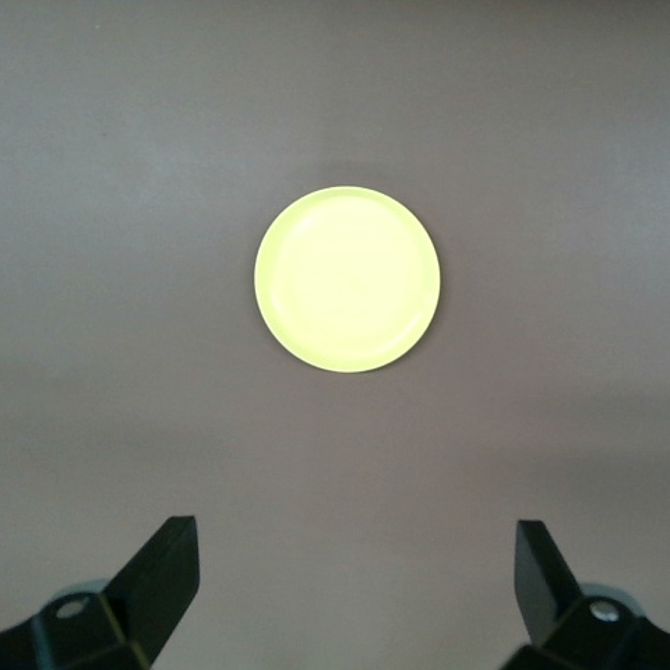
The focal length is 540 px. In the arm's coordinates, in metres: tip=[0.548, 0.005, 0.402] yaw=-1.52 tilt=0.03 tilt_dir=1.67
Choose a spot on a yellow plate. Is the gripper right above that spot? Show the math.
Yellow plate: pixel (346, 264)
Going straight down, the gripper lands at: (396, 351)
Gap right in the picture ~ -0.049 m
Gap up in the picture ~ 0.089 m
Picture right, in the arm's axes = (cos(yaw), sin(yaw)) = (cos(-1.52), sin(-1.52)) = (0.051, -0.999)
Picture up, in the arm's axes = (-sin(yaw), cos(yaw)) = (0.999, 0.051)
Move = gap right * picture right + gap up * picture up = -0.049 * (0.051, -0.999) + 0.089 * (0.999, 0.051) = (0.086, 0.053) m
Goal = tip + move = (0.548, 0.005) + (0.086, 0.053) = (0.634, 0.058) m
Length of the move = sqrt(0.086**2 + 0.053**2) = 0.101 m
Lined up (within 0.02 m)? 0.101 >= 0.02, so no
